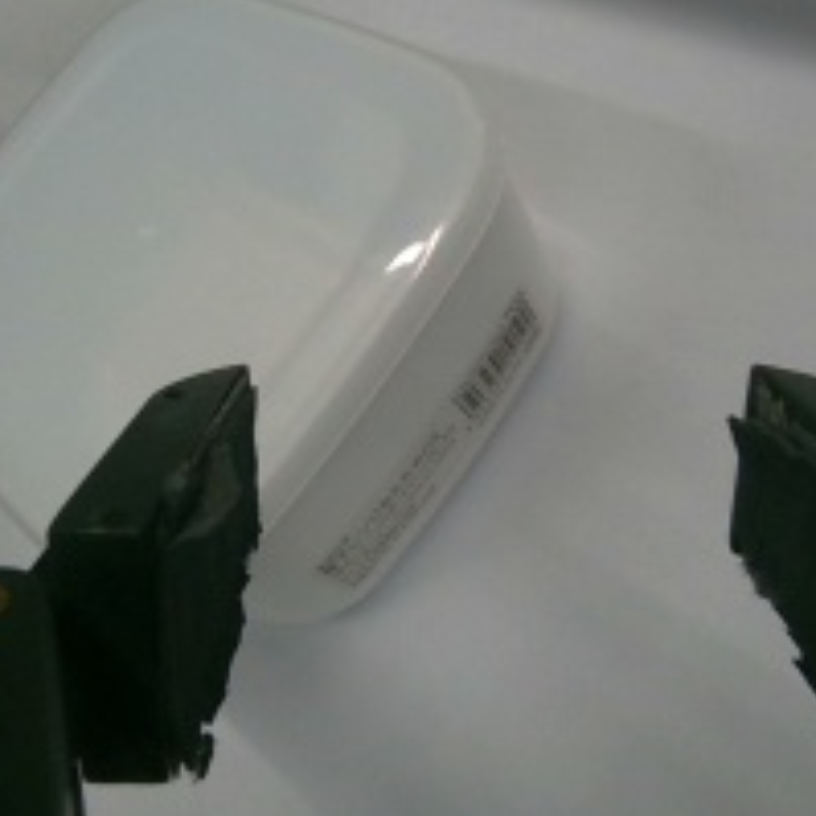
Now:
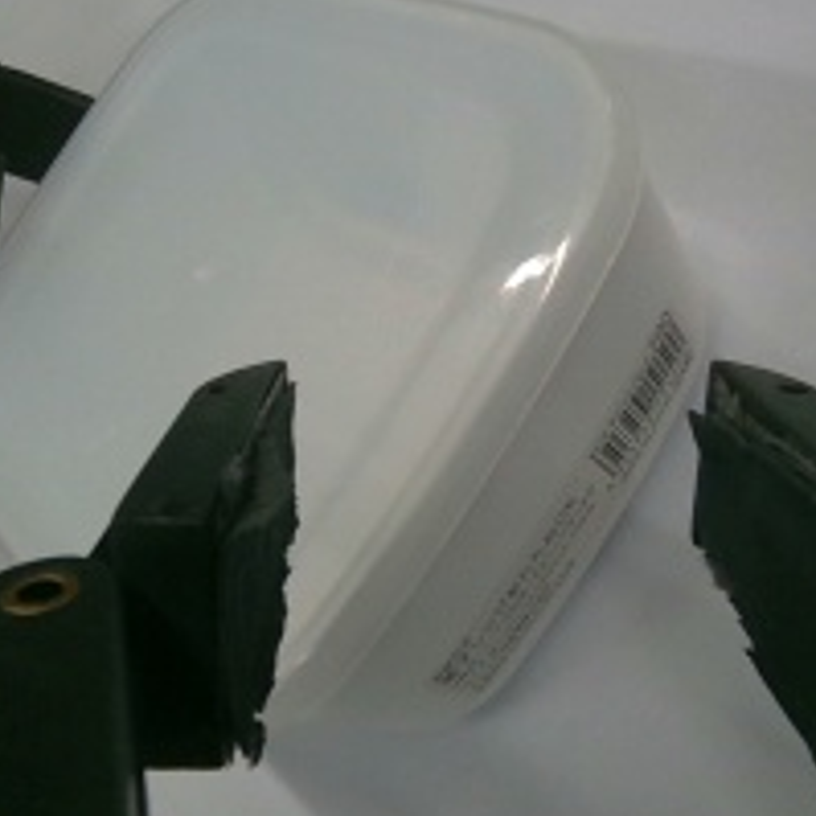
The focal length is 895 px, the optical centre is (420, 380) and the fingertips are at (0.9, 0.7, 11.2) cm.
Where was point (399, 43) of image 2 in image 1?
[318, 61]
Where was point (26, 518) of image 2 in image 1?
out of view
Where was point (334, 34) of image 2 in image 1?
[263, 46]
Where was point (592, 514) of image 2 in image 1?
[453, 447]
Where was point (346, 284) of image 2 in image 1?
[262, 256]
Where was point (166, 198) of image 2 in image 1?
[112, 171]
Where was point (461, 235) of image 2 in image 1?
[356, 221]
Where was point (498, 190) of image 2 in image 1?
[388, 186]
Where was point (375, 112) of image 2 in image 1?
[294, 117]
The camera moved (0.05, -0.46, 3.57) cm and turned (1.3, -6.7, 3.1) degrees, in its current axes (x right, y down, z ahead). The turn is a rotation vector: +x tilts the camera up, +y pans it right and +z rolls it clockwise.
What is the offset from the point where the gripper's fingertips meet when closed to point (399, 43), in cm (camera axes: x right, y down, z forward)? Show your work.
Same point in image 1: (318, 61)
Lens distortion: small
Corrected for the turn = (318, 61) rotated by (-1.3, 6.7, -3.1) degrees = (407, 89)
Disparity in y = 89 - 43 = 46 px
Pixels from centre = 89 - 380 = -291 px
Depth = (focal length · move down - pixels from centre · move ahead) / disparity = (895 · (-0.46) - (-291) · 3.57) / 46 = (-411.7 - (-1038.87)) / 46 = 627.17 / 46 = 13.6 cm
Right of the camera = (x - centre x) · depth / focal length = (399 - 420) · 13.6 / 895 = -0.3 cm
Down from the camera = (y - centre y) · depth / focal length = (43 - 380) · 13.6 / 895 = -5.1 cm
From the fingertips = (right, down, depth) - fingertips = (-0.3, -5.1, 13.6) - (0.9, 0.7, 11.2) = (-1.2, -5.8, 2.4) cm
Would closing now pinch that exact spot? no
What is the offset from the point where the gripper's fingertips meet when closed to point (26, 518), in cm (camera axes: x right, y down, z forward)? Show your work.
Same point in image 1: out of view, so can't triangulate
Depth by eye ≈ 15.0 cm
Right of the camera = (x - centre x) · depth / focal length = (26 - 420) · 15.0 / 895 = -6.6 cm
Down from the camera = (y - centre y) · depth / focal length = (518 - 380) · 15.0 / 895 = 2.3 cm
From the fingertips = (right, down, depth) - fingertips = (-6.6, 2.3, 15.0) - (0.9, 0.7, 11.2) = (-7.5, 1.6, 3.8) cm
Would closing now pinch that exact spot? no
